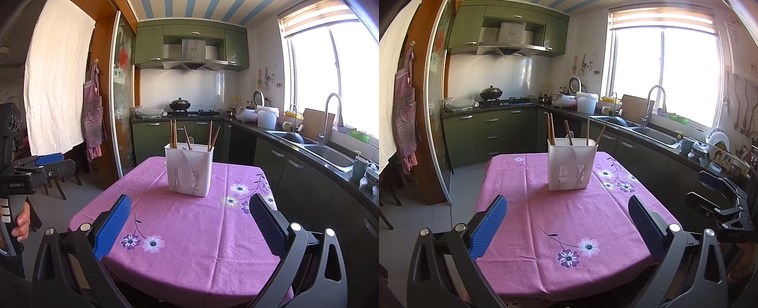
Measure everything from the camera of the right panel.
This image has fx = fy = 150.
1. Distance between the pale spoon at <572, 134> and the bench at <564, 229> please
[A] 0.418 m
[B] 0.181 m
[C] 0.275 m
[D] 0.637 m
C
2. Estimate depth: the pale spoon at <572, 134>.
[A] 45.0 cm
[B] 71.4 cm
A
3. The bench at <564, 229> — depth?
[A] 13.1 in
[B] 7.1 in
A
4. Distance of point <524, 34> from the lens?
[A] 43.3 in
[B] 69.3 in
B
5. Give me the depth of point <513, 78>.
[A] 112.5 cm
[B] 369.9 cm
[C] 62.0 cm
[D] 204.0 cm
D
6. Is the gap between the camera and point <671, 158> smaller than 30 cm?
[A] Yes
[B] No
B
